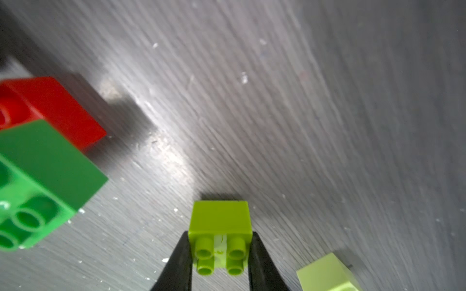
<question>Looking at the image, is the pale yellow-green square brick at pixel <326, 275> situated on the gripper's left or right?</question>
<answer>right</answer>
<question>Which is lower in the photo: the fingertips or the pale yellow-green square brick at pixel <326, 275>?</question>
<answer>the pale yellow-green square brick at pixel <326, 275></answer>
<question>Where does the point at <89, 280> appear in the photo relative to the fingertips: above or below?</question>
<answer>below</answer>
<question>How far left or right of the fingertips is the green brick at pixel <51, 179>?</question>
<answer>6.0 centimeters to the left</answer>
